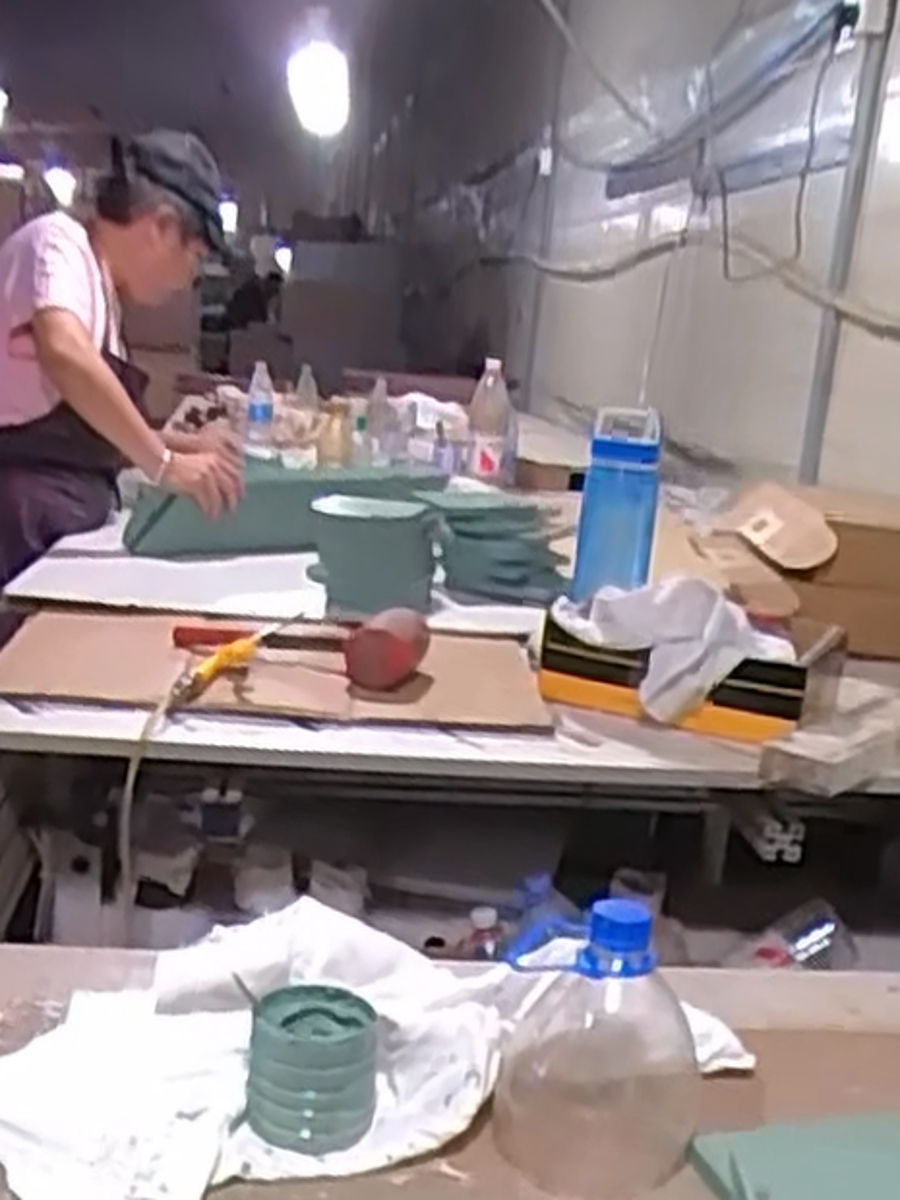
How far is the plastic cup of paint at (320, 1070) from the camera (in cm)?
70.2
